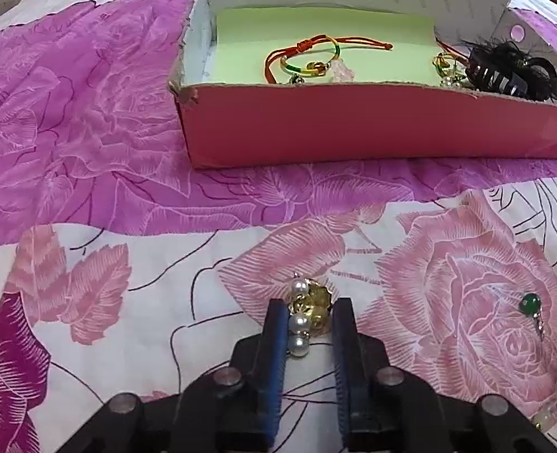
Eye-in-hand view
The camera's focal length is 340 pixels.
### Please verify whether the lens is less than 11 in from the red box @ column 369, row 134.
Yes

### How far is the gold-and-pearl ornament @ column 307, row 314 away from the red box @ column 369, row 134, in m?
Somewhere around 0.085 m.

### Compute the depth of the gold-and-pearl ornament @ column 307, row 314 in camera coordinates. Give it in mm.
The camera is 117 mm from the gold-and-pearl ornament @ column 307, row 314.

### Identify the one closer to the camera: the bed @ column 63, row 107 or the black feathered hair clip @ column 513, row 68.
The black feathered hair clip is closest.

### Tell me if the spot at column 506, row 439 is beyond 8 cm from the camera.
No

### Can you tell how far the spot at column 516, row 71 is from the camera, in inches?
Estimated at 6.4 in.

